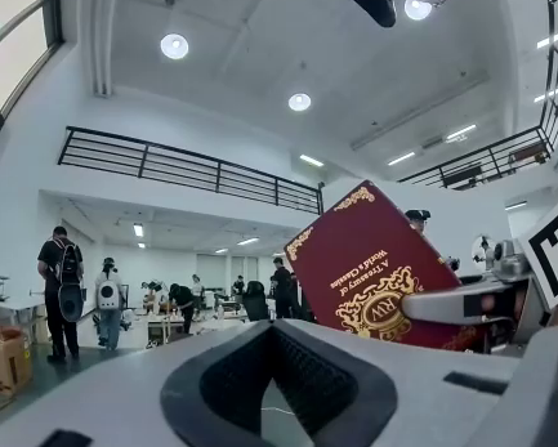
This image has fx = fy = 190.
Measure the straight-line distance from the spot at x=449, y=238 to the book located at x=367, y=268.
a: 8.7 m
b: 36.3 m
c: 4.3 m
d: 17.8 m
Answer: c
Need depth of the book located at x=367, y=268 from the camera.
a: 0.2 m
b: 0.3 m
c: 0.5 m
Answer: a
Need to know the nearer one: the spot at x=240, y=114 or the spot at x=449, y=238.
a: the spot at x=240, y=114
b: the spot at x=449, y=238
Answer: b
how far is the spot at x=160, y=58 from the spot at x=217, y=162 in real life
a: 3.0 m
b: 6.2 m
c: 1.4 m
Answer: a
